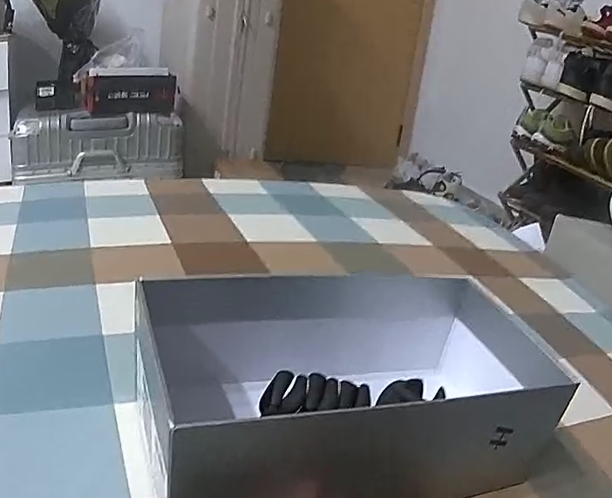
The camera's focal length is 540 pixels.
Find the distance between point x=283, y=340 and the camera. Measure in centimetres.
26.6 cm
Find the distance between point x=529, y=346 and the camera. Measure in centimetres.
24.9 cm
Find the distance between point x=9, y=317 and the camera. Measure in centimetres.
29.0 cm
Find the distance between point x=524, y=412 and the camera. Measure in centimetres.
20.8 cm
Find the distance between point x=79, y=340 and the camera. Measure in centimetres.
28.2 cm
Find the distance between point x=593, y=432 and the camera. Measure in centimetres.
29.6 cm
